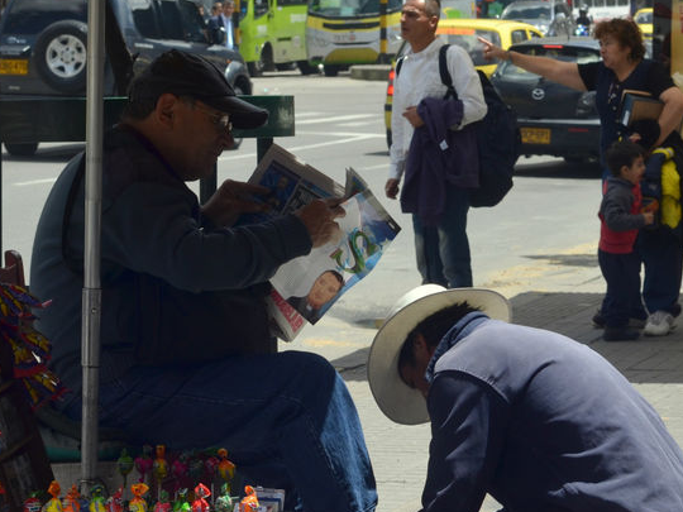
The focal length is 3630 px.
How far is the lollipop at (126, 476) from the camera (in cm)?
862.5
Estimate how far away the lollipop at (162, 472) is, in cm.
840.9
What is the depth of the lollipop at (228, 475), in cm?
846.3
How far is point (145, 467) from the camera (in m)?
8.509
